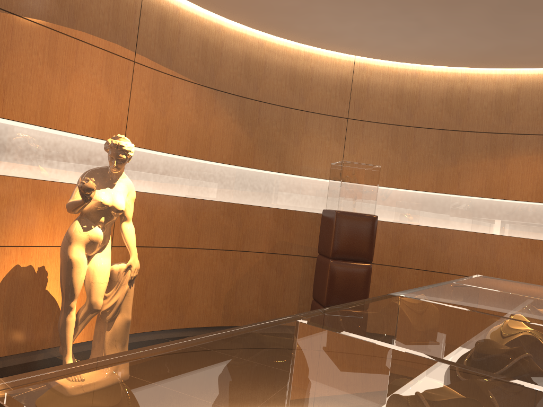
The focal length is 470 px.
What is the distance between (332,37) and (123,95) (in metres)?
2.27

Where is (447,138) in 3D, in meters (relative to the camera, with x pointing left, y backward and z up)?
(-2.06, -5.50, 0.77)

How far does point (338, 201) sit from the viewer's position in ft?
15.4

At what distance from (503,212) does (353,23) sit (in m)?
2.69

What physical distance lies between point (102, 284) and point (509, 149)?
4.50 metres

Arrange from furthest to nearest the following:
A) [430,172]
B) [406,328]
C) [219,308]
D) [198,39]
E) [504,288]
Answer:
[430,172], [219,308], [198,39], [504,288], [406,328]

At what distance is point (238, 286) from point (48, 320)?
2.00 metres

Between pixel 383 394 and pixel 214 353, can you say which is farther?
pixel 214 353

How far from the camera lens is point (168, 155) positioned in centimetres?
459

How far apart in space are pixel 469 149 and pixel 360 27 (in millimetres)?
1971

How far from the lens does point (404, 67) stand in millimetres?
5578

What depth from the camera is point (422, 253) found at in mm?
5512

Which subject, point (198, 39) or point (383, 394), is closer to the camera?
point (383, 394)

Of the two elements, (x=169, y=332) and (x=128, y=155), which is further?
(x=169, y=332)

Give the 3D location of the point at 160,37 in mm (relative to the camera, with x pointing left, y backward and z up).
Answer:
(1041, -4405, 1552)

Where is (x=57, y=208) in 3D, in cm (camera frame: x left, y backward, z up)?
(170, -375, -4)

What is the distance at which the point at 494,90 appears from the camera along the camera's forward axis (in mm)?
5388

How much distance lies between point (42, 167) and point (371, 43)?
3.45 metres

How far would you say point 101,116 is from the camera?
3988 millimetres

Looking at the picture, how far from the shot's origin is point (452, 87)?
5510 millimetres

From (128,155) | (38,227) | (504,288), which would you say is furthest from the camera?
(38,227)

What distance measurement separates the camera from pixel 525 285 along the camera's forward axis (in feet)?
7.47

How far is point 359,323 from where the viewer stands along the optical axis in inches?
40.2
